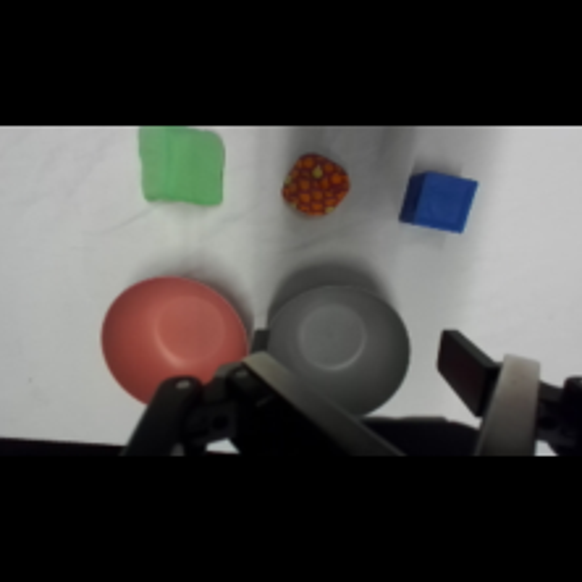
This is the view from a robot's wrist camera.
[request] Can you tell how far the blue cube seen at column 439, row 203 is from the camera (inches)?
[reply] 13.3 inches.
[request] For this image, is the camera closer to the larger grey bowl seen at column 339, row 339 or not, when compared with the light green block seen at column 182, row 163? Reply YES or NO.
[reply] NO.
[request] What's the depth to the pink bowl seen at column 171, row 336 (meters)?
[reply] 0.429 meters.
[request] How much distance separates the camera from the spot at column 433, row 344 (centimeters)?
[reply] 42.8 centimeters.
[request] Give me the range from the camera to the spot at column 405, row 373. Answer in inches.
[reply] 14.7 inches.
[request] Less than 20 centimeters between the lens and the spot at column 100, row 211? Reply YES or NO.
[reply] NO.
